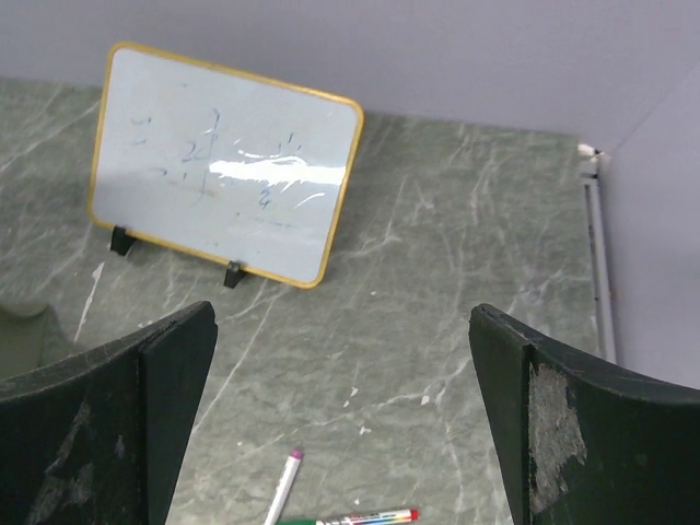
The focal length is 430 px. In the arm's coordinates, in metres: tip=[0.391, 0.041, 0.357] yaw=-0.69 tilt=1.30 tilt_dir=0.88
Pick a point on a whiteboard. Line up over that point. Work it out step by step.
Whiteboard: at (222, 164)
Where the gripper would land: (353, 405)
Gap right in the image: about -0.148 m
Gap up in the image: about 0.247 m
Image right, in the arm's axes = (cos(yaw), sin(yaw)) = (cos(-0.69), sin(-0.69)) = (0.771, -0.637)
Image up, in the arm's axes = (-sin(yaw), cos(yaw)) = (0.637, 0.771)
Move = gap right * image right + gap up * image up = -0.148 * (0.771, -0.637) + 0.247 * (0.637, 0.771) = (0.043, 0.285) m
Target = tip + move = (0.391, 0.041) + (0.043, 0.285) = (0.434, 0.326) m
Distance to move = sqrt(0.043^2 + 0.285^2) = 0.288 m
Lined up already (within 0.02 m)? 0.288 >= 0.02, so no
